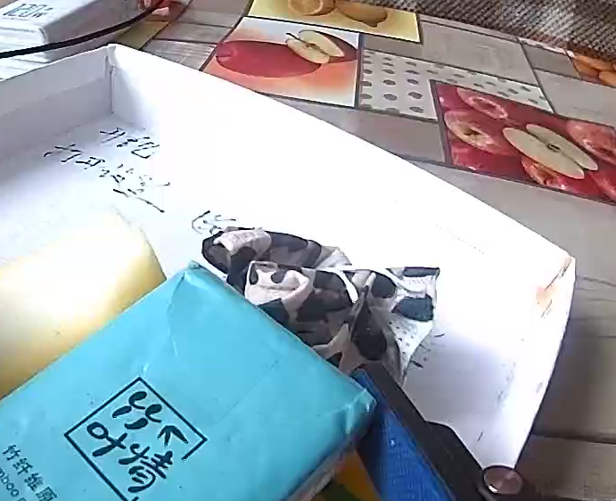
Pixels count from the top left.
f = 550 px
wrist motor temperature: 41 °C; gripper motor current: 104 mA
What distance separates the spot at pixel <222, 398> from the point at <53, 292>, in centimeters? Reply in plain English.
Roughly 5.7 centimeters.
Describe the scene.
A white box with handwriting inside sits on a tablecloth printed with fruit. In and over the box are a turquoise pack with Chinese characters, a black-and-white patterned piece of fabric and a pale yellow object. A dark blue and black object is at the lower right.
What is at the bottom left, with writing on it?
It is a turquoise pack with black Chinese characters, which looks like a pack of tissues.
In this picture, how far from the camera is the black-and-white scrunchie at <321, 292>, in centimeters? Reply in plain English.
Approximately 14.6 centimeters.
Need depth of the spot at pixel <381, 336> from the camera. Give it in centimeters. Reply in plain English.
About 14.0 centimeters.
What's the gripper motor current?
104 mA
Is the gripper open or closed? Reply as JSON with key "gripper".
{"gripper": "unclear"}
